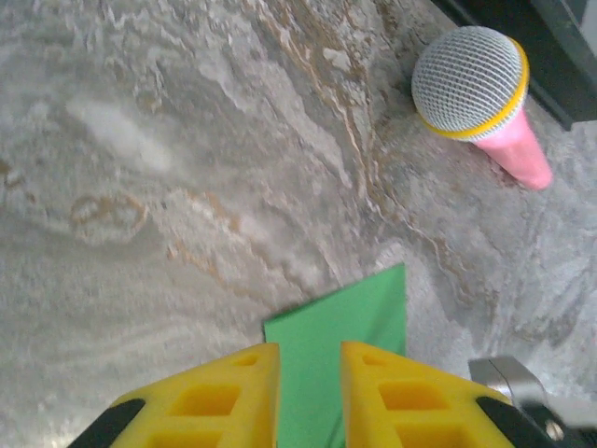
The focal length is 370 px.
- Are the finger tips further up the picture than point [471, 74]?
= no
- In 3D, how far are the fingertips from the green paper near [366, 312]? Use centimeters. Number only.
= 11
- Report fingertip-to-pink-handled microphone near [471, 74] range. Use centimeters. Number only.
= 14
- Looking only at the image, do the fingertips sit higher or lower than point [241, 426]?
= higher
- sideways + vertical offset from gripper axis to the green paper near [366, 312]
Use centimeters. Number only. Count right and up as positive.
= (3, -6)
